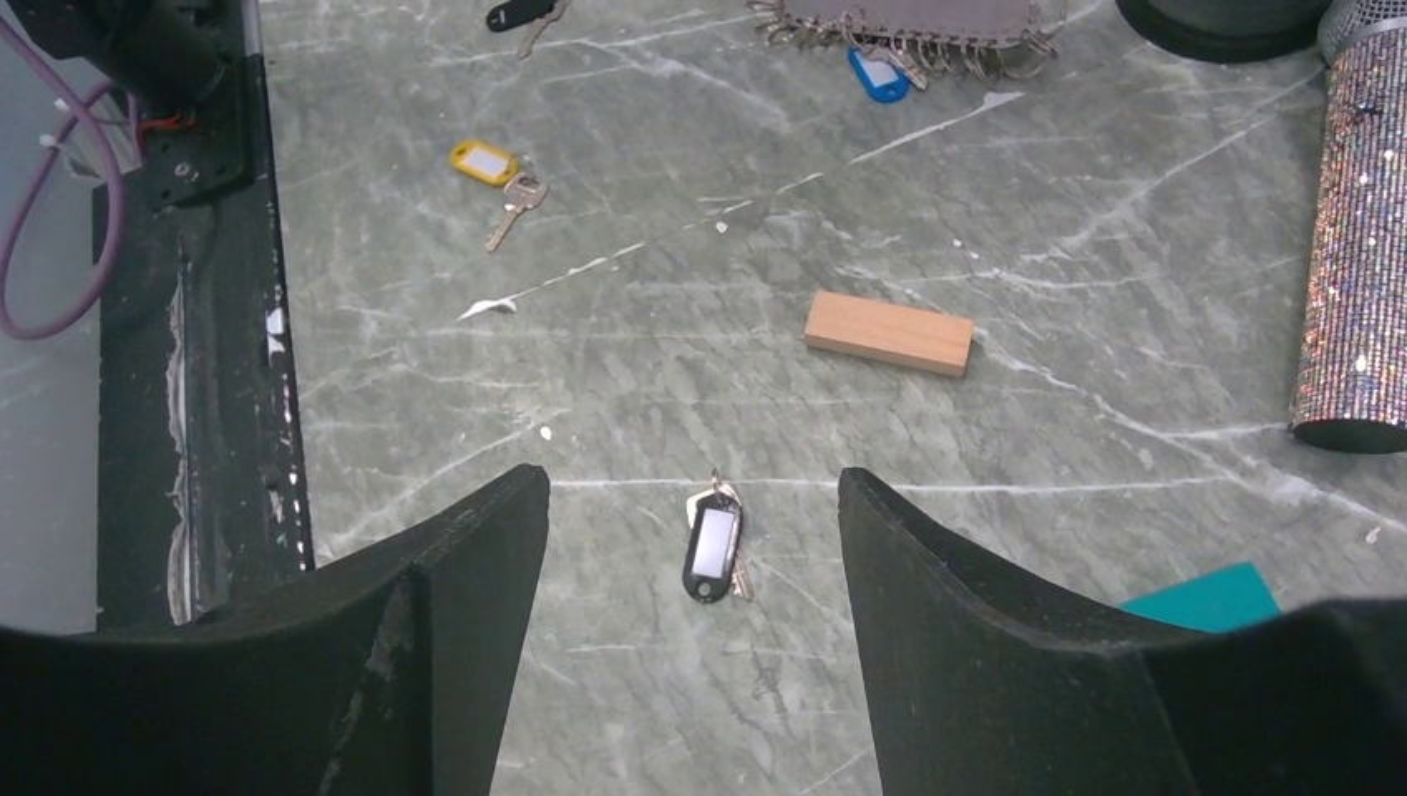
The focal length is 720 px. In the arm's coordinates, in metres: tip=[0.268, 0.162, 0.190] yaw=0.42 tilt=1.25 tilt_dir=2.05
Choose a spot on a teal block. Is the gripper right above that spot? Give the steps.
Teal block: at (1223, 601)
Spot straight below the gripper: (778, 586)
Offset right in the picture ≈ 0.173 m
Offset up in the picture ≈ -0.010 m
Picture right, in the arm's axes = (cos(yaw), sin(yaw)) = (cos(0.42), sin(0.42)) = (0.913, 0.408)
Picture up, in the arm's axes = (-sin(yaw), cos(yaw)) = (-0.408, 0.913)
Move = offset right × picture right + offset up × picture up = 0.173 × (0.913, 0.408) + (-0.010) × (-0.408, 0.913) = (0.162, 0.061) m
Target = tip + move = (0.268, 0.162) + (0.162, 0.061) = (0.430, 0.223) m
Distance to move = √(0.162² + 0.061²) = 0.173 m
Lined up (within 0.02 m)? 0.173 ≥ 0.02, so no
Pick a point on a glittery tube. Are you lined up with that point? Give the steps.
Glittery tube: at (1351, 385)
Spot straight below the gripper: (778, 586)
Offset right in the picture ≈ 0.227 m
Offset up in the picture ≈ 0.066 m
Picture right, in the arm's axes = (cos(yaw), sin(yaw)) = (cos(0.42), sin(0.42)) = (0.913, 0.408)
Picture up, in the arm's axes = (-sin(yaw), cos(yaw)) = (-0.408, 0.913)
Move = offset right × picture right + offset up × picture up = 0.227 × (0.913, 0.408) + 0.066 × (-0.408, 0.913) = (0.180, 0.153) m
Target = tip + move = (0.268, 0.162) + (0.180, 0.153) = (0.448, 0.315) m
Distance to move = √(0.180² + 0.153²) = 0.236 m
Lined up (within 0.02 m)? 0.236 ≥ 0.02, so no
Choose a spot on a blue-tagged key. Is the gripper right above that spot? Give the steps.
Blue-tagged key: at (881, 78)
Spot straight below the gripper: (778, 586)
Offset right in the picture ≈ 0.066 m
Offset up in the picture ≈ 0.273 m
Picture right, in the arm's axes = (cos(yaw), sin(yaw)) = (cos(0.42), sin(0.42)) = (0.913, 0.408)
Picture up, in the arm's axes = (-sin(yaw), cos(yaw)) = (-0.408, 0.913)
Move = offset right × picture right + offset up × picture up = 0.066 × (0.913, 0.408) + 0.273 × (-0.408, 0.913) = (-0.051, 0.276) m
Target = tip + move = (0.268, 0.162) + (-0.051, 0.276) = (0.217, 0.438) m
Distance to move = √((-0.051)² + 0.276²) = 0.281 m
Lined up (within 0.02 m)? 0.281 ≥ 0.02, so no
